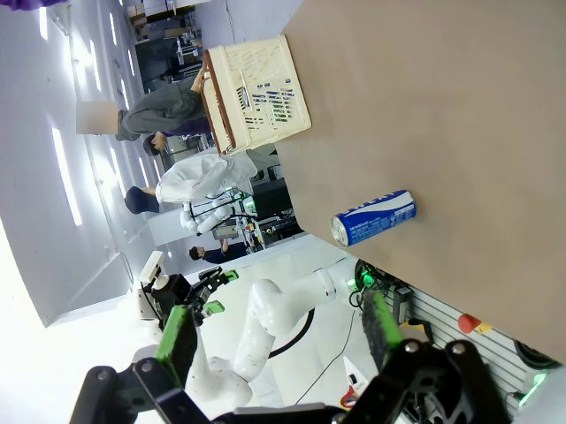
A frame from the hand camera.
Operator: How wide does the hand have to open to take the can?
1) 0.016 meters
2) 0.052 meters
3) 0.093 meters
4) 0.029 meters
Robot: 2
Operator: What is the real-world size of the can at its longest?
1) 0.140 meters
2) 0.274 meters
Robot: 1
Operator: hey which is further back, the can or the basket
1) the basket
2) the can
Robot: 1
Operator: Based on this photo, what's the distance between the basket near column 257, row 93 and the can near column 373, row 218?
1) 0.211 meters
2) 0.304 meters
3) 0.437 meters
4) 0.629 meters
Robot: 3
